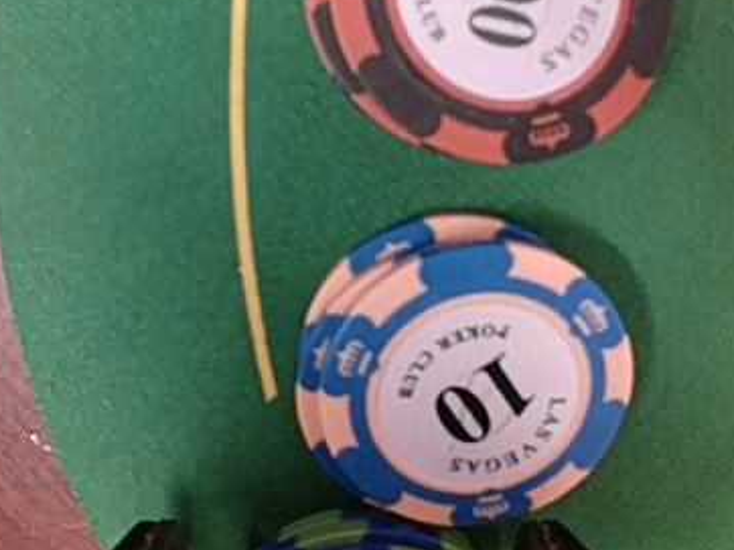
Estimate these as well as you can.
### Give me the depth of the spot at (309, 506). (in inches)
3.9 inches from the camera.

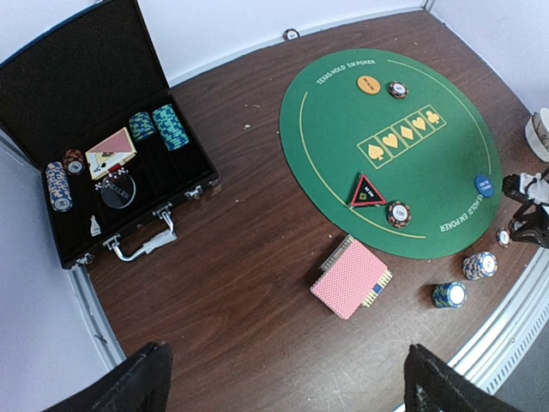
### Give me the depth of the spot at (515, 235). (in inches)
15.4 inches from the camera.

